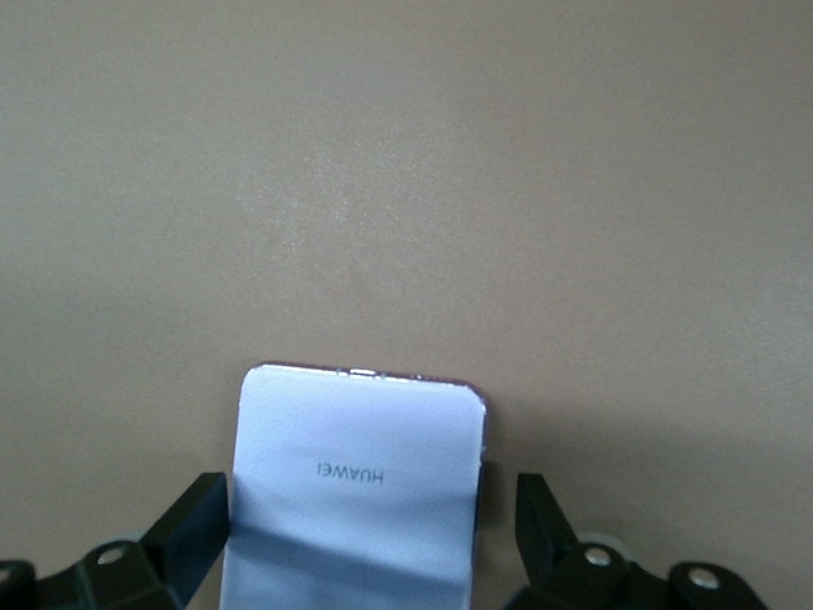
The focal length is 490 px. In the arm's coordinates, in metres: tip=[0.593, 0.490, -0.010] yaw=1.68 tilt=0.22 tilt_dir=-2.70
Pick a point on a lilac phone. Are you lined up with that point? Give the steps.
Lilac phone: pixel (355, 489)
Where the gripper would land: (377, 486)
Gap right in the image ≈ -0.005 m
Gap up in the image ≈ 0.005 m
Image right, in the arm's axes = (cos(yaw), sin(yaw)) = (cos(1.68), sin(1.68)) = (-0.109, 0.994)
Image up, in the arm's axes = (-sin(yaw), cos(yaw)) = (-0.994, -0.109)
Move = gap right · image right + gap up · image up = -0.005 · (-0.109, 0.994) + 0.005 · (-0.994, -0.109) = (-0.004, -0.006) m
New position = tip + move = (0.593, 0.490) + (-0.004, -0.006) = (0.589, 0.484) m
Length of the move = √((-0.004)² + (-0.006)²) = 0.007 m
Lined up (within 0.02 m)? 0.007 < 0.02, so yes
